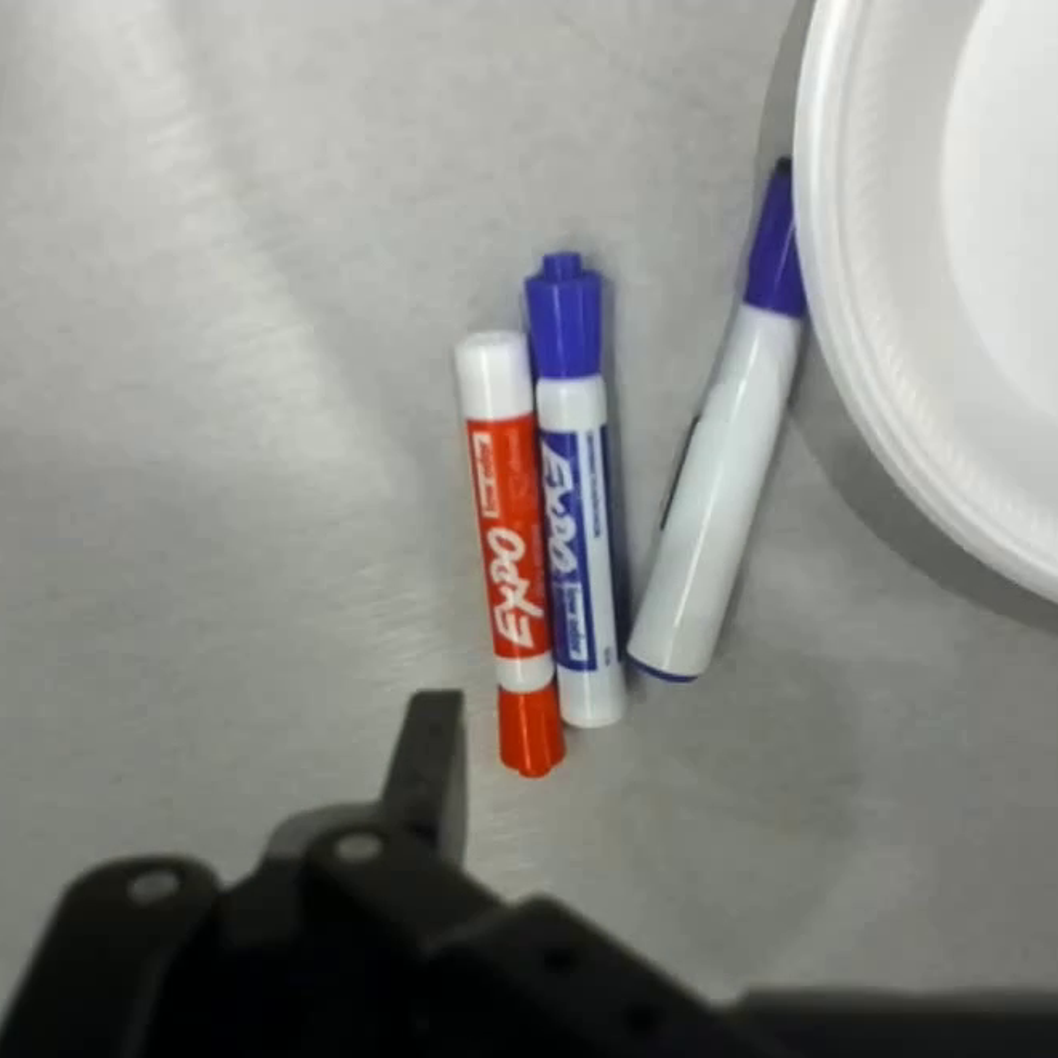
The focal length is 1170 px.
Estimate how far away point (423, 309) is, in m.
0.29
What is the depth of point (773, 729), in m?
0.33
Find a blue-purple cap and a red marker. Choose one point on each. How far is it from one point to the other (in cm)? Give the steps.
Blue-purple cap: at (562, 293), depth ≈ 26.8 cm
Red marker: at (490, 357), depth ≈ 27.9 cm
Offset across the image ≈ 2.1 cm
Depth offset = 27.9 − 26.8 = 1.1 cm
Total distance = √(offset across the image² + depth offset²) = √(2.1² + 1.1²) = 2.4 cm
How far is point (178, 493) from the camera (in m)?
0.32
